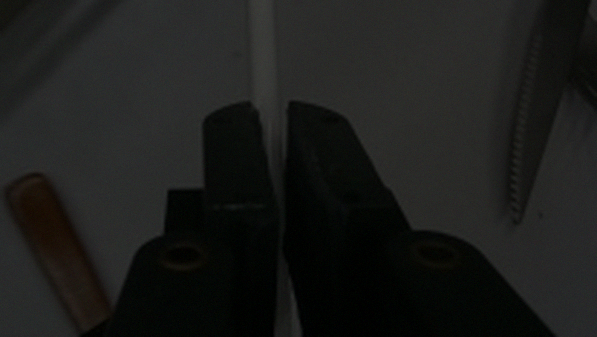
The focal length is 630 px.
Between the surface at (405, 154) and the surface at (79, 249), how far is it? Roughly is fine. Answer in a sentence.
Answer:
As the crow flies, the surface at (79, 249) to the surface at (405, 154) is 119 mm.
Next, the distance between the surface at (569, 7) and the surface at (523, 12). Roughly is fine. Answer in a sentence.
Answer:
The distance of the surface at (569, 7) from the surface at (523, 12) is about 16 mm.
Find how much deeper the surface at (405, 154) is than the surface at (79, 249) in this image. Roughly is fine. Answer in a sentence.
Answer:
The additional distance from the camera to the surface at (405, 154), beyond the surface at (79, 249), is 37 mm.
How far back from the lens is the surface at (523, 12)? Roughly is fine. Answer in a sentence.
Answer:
From where the picture was taken, the surface at (523, 12) is about 257 mm away.
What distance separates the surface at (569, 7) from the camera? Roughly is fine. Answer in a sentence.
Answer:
Along the camera's viewing axis, the surface at (569, 7) is 251 mm out.
